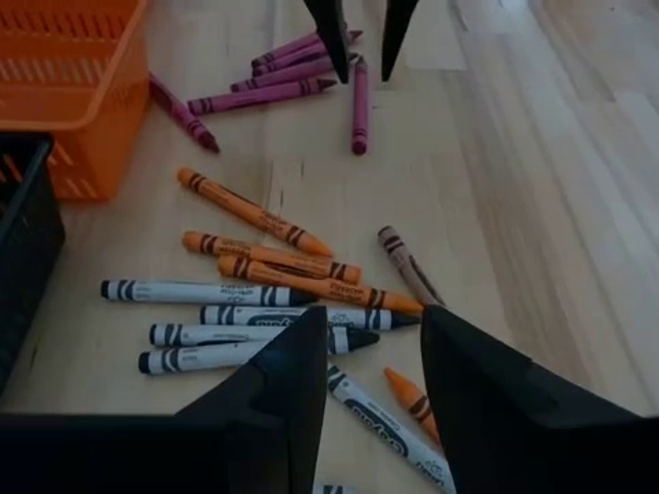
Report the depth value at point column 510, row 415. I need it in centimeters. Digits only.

6.2

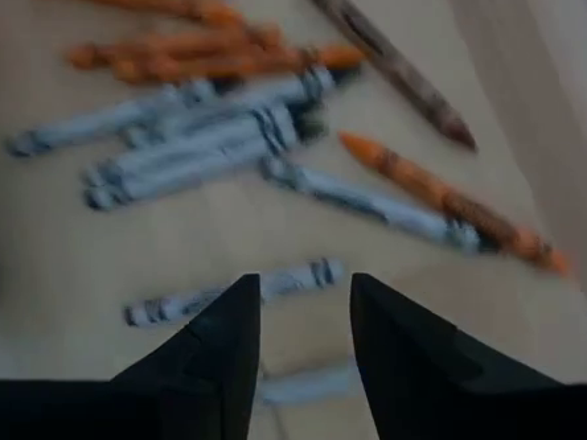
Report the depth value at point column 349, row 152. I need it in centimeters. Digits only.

16.1

